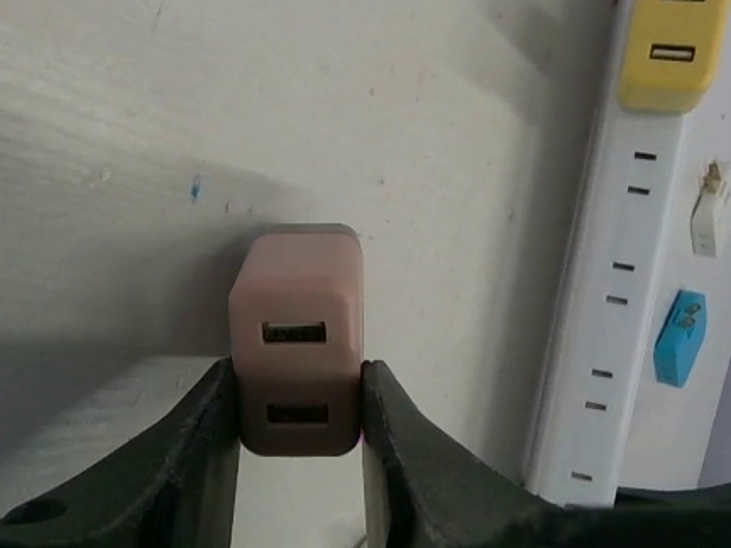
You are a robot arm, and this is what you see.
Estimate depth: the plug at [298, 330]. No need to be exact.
13 cm
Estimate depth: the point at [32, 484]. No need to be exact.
14 cm
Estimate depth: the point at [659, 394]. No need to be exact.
52 cm
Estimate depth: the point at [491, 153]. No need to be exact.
25 cm
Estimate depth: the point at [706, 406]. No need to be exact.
68 cm
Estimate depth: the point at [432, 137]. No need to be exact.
22 cm
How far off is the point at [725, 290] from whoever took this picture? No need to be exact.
64 cm
